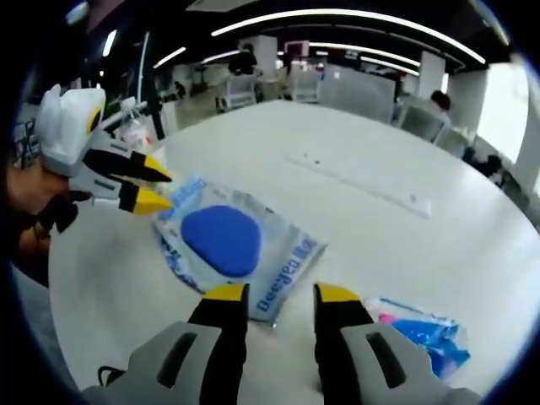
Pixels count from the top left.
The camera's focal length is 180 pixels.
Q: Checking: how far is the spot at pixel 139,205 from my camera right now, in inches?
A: 5.8 inches
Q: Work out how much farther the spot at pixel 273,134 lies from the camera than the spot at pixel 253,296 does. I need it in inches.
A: 12.0 inches
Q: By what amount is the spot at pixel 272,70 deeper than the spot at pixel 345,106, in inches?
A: 94.8 inches
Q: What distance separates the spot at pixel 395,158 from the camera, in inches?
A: 14.7 inches
